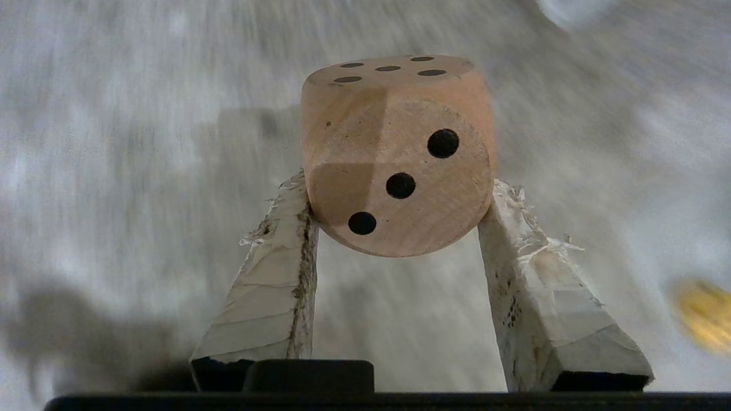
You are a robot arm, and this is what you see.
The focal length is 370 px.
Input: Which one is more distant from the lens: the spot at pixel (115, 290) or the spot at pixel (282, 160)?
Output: spot at pixel (115, 290)
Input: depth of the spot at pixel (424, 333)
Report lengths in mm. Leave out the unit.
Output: 438
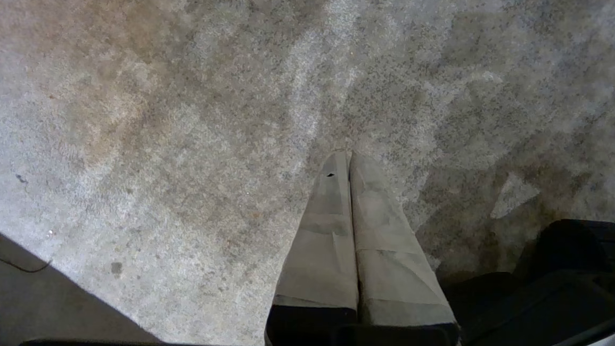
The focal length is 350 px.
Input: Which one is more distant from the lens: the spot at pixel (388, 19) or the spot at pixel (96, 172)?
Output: spot at pixel (96, 172)
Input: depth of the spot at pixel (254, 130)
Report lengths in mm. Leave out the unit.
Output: 480
